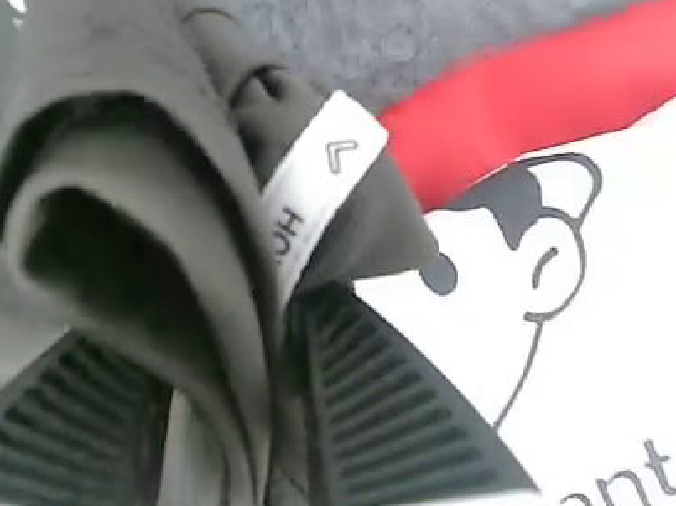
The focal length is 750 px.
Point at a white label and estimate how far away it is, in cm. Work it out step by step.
Location: (311, 175)
Edge pixels: (270, 176), (334, 216)
Span in pixels = √((334 − 270)² + (216 − 176)²) = 75 px
Real span ≈ 1.2 cm
Distance from the camera = focal length × real span / span in pixels = 750 × 1.2 / 75 = 12.0 cm
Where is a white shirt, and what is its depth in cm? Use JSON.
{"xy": [631, 309], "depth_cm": 19.1}
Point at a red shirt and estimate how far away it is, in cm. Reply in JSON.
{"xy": [579, 71], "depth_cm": 22.2}
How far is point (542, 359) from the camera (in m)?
0.188
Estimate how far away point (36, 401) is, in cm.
9.1
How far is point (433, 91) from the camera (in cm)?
21.9
